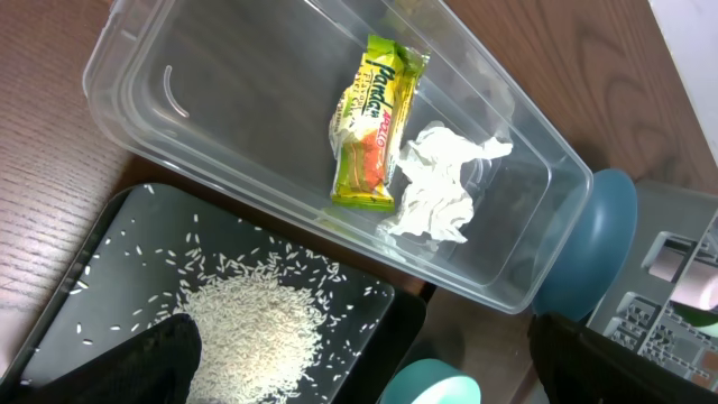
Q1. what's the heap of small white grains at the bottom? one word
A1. Rice

Q2. For this image, determine the depth of the wrapper at pixel (376, 134).
A2. Approximately 0.253 meters

Q3. Which one is more in the foreground, the surface at (475, 103) or the surface at (101, 113)?
A3. The surface at (101, 113)

Q4. which is deeper the surface at (58, 66) or the surface at (85, 330)
A4. The surface at (85, 330)

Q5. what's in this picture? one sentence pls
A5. A clear plastic container holding a yellow-green packet and a crumpled white tissue sits on a wood-look surface, beside a black tray with a pile of white grains and some blue and grey items.

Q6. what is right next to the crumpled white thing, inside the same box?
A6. the yellow and green packet

